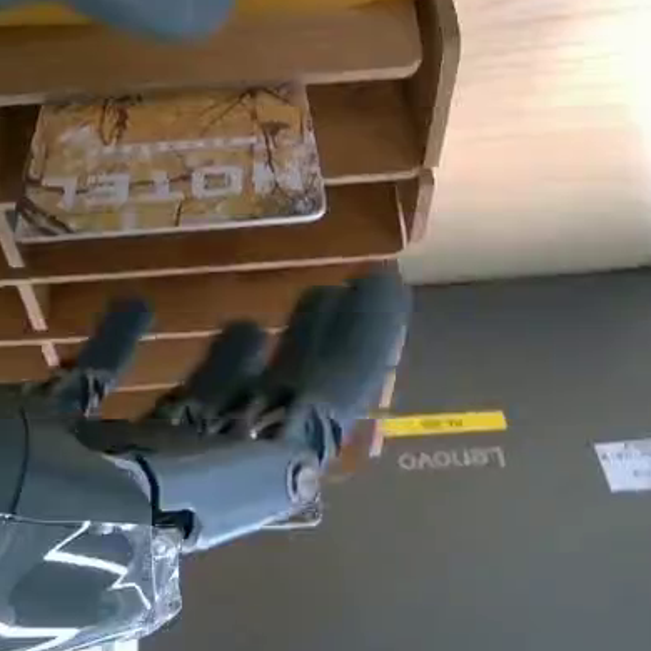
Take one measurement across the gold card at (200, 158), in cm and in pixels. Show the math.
True size ≈ 5.4 cm
Opposite edges: (26, 172), (315, 149)
Apparent size = sqrt((315 - 26)^2 + (172 - 149)^2) = 290 px
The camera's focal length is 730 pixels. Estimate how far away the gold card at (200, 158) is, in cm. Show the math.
Distance from the camera = focal length * true size / apparent size = 730 * 5.4 / 290 = 13.6 cm
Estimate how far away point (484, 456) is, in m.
0.432
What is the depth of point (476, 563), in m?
0.391
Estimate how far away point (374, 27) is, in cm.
15.2
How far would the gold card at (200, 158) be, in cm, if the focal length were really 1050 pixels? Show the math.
Distance from the camera = focal length * true size / apparent size = 1050 * 5.4 / 290 = 19.6 cm
